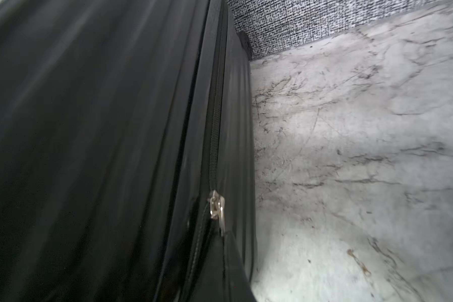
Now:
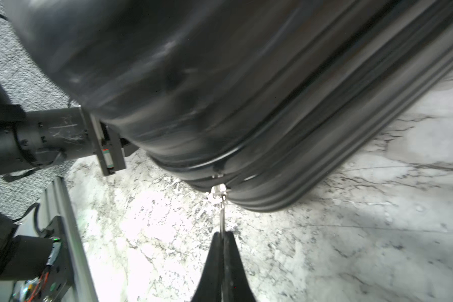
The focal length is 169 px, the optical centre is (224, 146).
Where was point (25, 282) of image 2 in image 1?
out of view
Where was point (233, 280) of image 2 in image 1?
on the gripper
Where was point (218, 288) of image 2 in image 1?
on the gripper
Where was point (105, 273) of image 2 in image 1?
out of view
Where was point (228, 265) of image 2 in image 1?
on the gripper
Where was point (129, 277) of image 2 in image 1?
out of view
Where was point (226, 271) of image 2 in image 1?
on the gripper
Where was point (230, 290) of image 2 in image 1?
on the gripper
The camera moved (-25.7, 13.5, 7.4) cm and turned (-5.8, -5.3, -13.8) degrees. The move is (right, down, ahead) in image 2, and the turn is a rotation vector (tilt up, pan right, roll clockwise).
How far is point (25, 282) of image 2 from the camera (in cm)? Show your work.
In image 1: out of view, so can't triangulate
Depth ≈ 30.2 cm
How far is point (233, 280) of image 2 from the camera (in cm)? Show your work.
In image 1: it moves with the camera, so can't triangulate
Depth ≈ 6.3 cm
